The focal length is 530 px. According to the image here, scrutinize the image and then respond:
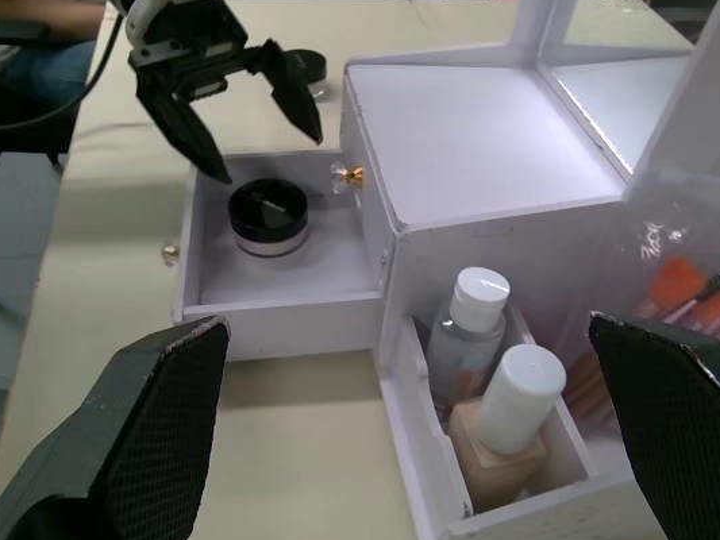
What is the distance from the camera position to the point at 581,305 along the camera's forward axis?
0.286 meters

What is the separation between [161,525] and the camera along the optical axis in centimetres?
6.9

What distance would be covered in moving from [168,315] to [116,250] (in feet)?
0.243

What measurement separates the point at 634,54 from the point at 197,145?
305 millimetres

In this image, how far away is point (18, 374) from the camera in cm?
30.5

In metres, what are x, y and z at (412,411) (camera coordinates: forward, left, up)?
(0.263, -0.026, -0.070)

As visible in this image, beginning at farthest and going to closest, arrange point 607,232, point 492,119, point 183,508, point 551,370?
point 492,119 → point 607,232 → point 551,370 → point 183,508

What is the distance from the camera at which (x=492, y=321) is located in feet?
0.743

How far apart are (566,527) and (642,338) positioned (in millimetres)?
178

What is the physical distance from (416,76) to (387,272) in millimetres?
147

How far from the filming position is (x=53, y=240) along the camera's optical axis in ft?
1.242

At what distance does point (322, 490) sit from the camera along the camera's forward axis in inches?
10.70

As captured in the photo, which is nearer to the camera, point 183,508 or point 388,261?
point 183,508

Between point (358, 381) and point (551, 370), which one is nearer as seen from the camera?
point (551, 370)

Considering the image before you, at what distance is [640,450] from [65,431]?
0.281 feet

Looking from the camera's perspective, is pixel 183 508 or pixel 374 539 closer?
pixel 183 508

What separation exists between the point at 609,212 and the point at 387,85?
153mm

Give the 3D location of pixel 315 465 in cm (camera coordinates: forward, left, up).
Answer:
(28.1, 2.4, -10.4)

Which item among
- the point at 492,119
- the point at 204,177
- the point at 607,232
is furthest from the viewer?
the point at 204,177

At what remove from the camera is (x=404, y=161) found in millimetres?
273

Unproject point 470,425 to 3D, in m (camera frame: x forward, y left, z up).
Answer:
(0.227, -0.048, -0.067)

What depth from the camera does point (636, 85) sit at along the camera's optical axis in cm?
34.3

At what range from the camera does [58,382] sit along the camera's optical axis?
303mm
